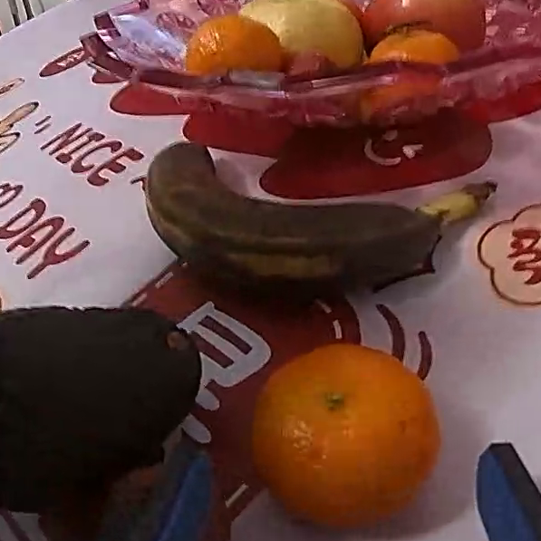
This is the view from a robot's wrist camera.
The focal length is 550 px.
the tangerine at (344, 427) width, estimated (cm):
4.4
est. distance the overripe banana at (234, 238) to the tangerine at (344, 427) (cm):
8.1
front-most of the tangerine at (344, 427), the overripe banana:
tangerine
